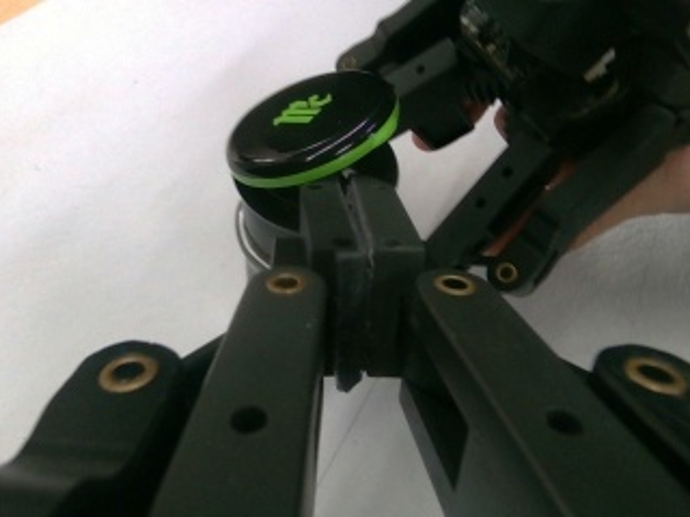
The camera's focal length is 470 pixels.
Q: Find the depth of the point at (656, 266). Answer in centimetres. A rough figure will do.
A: 25 cm
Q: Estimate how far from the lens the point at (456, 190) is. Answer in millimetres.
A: 255 mm
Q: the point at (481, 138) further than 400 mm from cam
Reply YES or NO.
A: NO
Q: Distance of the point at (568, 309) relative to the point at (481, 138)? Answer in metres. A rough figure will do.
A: 0.11 m
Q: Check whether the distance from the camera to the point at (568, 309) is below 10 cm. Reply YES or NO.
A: NO
